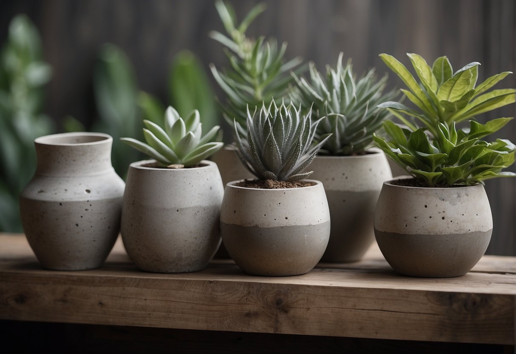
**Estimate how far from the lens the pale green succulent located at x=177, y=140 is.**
89.7cm.

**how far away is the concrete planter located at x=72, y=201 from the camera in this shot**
88.7cm.

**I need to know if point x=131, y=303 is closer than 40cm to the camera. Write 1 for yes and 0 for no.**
0

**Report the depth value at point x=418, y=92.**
86.5cm.

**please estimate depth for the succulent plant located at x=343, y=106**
91.6cm.

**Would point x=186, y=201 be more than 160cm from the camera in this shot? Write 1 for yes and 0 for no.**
0

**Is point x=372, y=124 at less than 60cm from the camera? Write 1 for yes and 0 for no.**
0

